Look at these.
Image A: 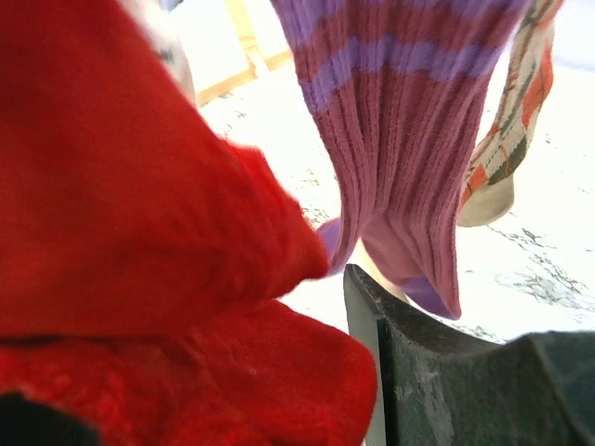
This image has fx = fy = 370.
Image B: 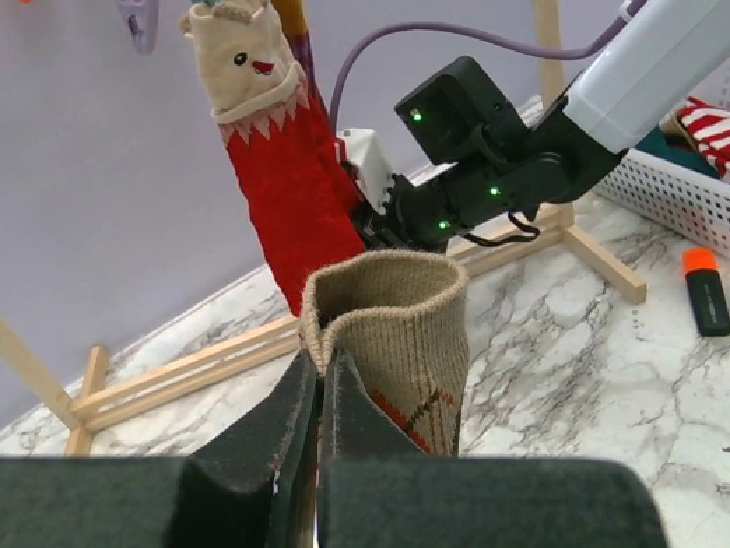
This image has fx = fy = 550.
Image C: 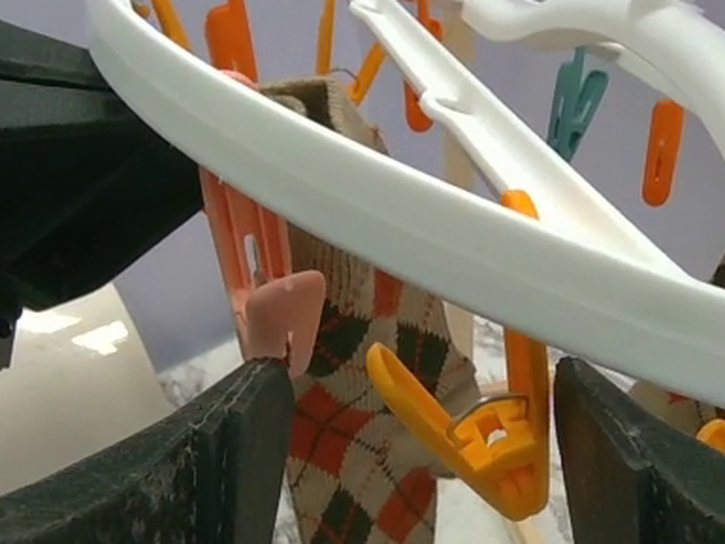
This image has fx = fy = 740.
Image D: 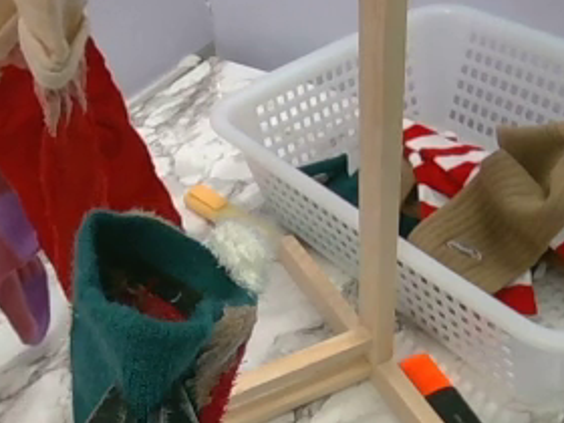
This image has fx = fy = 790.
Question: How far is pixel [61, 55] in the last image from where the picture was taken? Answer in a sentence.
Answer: It's 289 millimetres away.

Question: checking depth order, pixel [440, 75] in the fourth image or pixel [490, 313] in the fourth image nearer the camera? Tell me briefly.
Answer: Should be pixel [490, 313] in the fourth image.

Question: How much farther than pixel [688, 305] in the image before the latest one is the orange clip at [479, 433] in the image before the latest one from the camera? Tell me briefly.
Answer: About 43 millimetres further away.

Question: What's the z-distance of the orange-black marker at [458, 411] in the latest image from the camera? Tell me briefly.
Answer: 494 millimetres.

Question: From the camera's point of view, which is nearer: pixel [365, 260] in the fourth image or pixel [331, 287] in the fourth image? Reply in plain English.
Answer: Pixel [365, 260] in the fourth image, by the look of it.

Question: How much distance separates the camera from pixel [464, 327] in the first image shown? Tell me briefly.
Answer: Depth: 319 millimetres.

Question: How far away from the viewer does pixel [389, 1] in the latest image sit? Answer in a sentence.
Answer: I'd estimate 372 millimetres.

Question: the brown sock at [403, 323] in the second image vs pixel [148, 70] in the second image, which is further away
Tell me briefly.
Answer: pixel [148, 70] in the second image

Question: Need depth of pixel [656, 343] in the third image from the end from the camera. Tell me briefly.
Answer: 486 millimetres, roughly.

